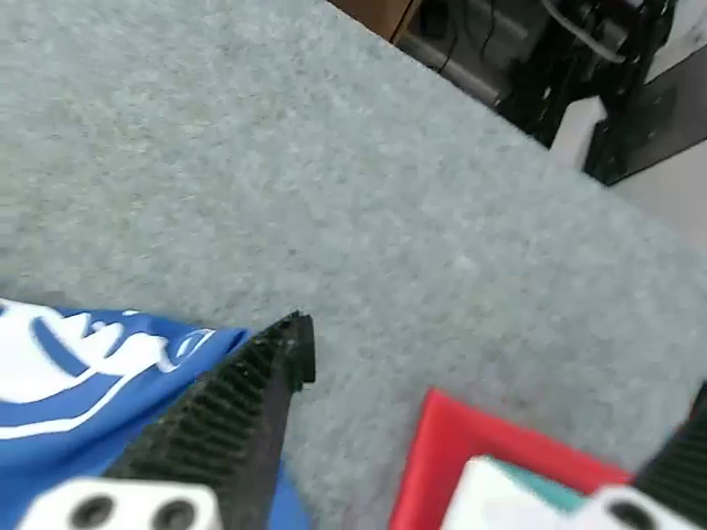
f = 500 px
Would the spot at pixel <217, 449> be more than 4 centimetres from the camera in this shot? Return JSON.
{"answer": true}
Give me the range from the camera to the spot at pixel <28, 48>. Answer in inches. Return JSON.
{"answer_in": 10.7}
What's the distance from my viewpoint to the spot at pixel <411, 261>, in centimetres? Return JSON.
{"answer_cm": 30.1}
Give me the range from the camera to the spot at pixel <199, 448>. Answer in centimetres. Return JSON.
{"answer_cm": 8.6}
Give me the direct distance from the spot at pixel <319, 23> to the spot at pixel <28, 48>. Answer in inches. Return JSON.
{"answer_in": 6.7}
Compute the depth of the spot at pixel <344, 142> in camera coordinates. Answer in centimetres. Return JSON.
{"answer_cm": 30.9}
